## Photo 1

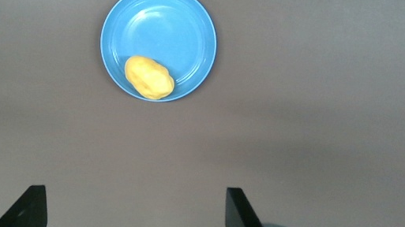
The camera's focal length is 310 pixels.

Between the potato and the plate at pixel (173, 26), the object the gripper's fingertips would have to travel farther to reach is the plate.
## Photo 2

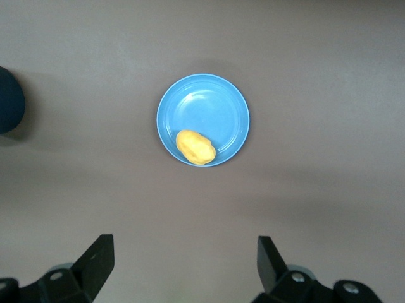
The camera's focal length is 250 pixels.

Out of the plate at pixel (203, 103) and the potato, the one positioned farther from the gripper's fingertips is the plate.
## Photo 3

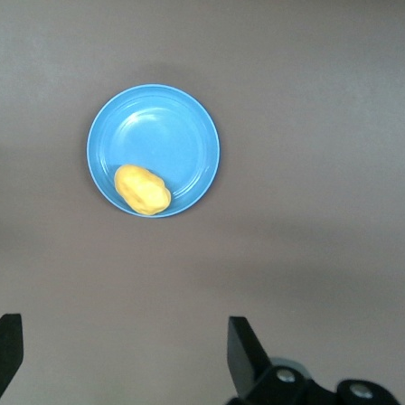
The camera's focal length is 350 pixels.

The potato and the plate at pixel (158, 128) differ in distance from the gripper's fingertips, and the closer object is the potato.
